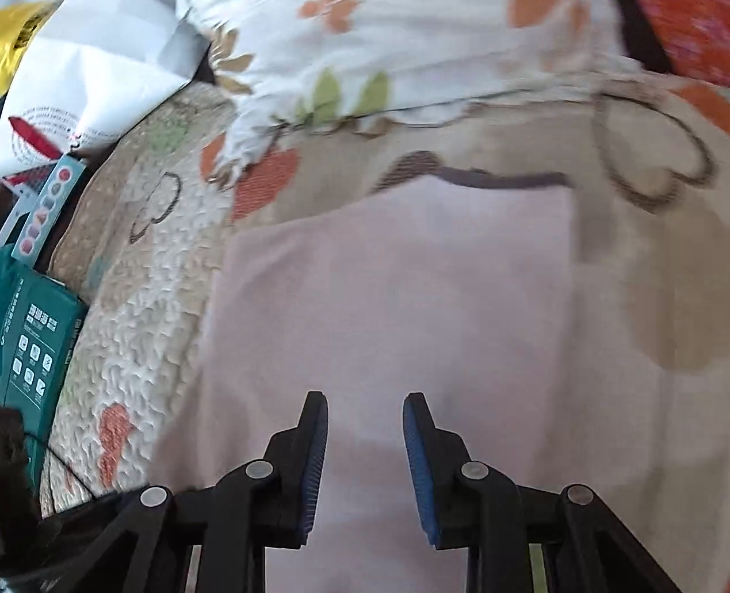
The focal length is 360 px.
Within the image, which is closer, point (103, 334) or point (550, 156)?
point (550, 156)

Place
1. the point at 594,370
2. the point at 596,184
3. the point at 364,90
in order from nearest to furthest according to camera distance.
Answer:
the point at 594,370, the point at 596,184, the point at 364,90

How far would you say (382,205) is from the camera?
226mm

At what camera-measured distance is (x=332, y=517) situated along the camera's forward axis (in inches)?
5.71

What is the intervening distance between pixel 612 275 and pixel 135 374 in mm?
391

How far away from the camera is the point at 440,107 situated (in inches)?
10.11

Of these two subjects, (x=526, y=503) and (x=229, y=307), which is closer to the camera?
(x=526, y=503)

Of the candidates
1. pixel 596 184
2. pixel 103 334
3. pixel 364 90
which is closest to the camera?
pixel 596 184

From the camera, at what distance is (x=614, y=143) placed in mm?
184

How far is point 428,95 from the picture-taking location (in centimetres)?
25.3

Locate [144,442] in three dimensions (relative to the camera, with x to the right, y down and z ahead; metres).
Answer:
(-0.197, 0.128, 0.250)

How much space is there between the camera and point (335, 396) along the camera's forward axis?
0.175 m

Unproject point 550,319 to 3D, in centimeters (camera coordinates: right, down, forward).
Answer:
(9.3, 1.1, 16.0)

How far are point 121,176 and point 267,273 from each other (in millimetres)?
446

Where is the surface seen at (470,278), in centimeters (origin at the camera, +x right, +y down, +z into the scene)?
(5.5, -1.0, 18.1)

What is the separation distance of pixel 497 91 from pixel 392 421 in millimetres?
253

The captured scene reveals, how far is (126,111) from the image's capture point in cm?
43.0

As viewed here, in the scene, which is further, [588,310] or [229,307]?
[229,307]

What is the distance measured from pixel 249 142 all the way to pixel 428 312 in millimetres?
283

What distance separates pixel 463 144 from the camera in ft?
0.782

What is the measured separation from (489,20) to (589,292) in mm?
202

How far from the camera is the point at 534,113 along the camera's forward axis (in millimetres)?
222

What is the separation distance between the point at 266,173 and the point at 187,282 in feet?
0.429
